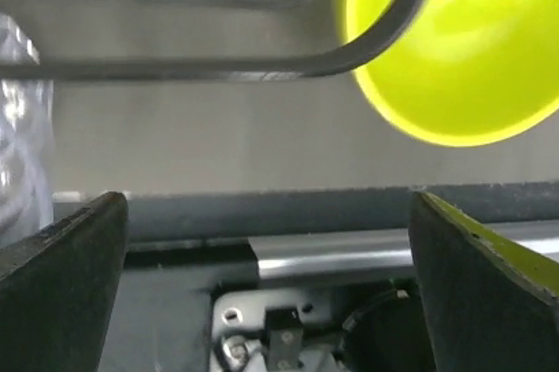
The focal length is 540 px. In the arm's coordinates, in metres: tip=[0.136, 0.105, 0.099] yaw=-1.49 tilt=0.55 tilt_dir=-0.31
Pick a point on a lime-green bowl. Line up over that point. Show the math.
Lime-green bowl: at (522, 15)
Going straight down, the gripper lands at: (220, 101)
Gap right in the picture ≈ 0.121 m
Gap up in the picture ≈ 0.039 m
Picture right, in the arm's axes = (cos(yaw), sin(yaw)) = (cos(-1.49), sin(-1.49)) = (0.081, -0.997)
Picture up, in the arm's axes = (-sin(yaw), cos(yaw)) = (0.997, 0.081)
Move = gap right × picture right + gap up × picture up = 0.121 × (0.081, -0.997) + 0.039 × (0.997, 0.081) = (0.049, -0.117) m
Goal = tip + move = (0.136, 0.105) + (0.049, -0.117) = (0.185, -0.012) m
Distance to move = √(0.049² + (-0.117)²) = 0.127 m
Lined up before the move (within 0.02 m)? 0.127 ≥ 0.02, so no
